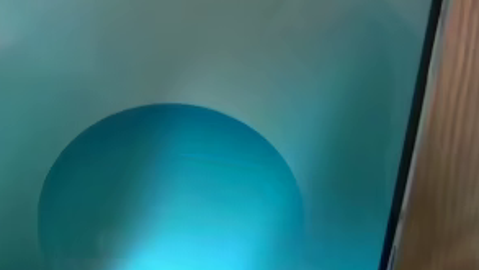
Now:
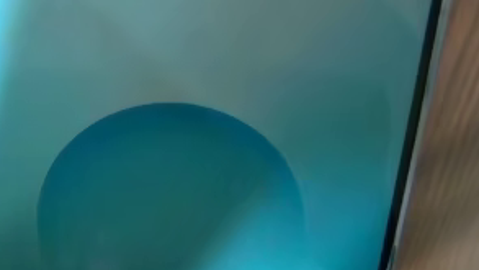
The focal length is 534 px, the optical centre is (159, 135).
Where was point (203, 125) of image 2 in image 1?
moved
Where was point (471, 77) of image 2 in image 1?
[447, 127]
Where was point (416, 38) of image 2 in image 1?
on the gripper
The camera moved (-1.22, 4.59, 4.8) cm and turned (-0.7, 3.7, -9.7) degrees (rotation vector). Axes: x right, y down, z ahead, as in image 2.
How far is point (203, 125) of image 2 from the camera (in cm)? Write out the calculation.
Match in image 1: it moved, so can't triangulate
Depth by eye ≈ 7.8 cm
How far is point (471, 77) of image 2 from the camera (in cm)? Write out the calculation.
Match in image 1: (447, 127)
Lens distortion: small
Corrected for the turn = (447, 127) rotated by (0.7, -3.7, 9.7) degrees = (402, 165)
Parallax in y = 165 - 77 = 88 px
Pixels from centre = 165 - 135 = 30 px
Depth = (focal length · move down - pixels from centre · move ahead) / parallax = (534 · 4.59 - 30 · 4.8) / 88 = (2451.06 - 144) / 88 = 2307.06 / 88 = 26.2 cm
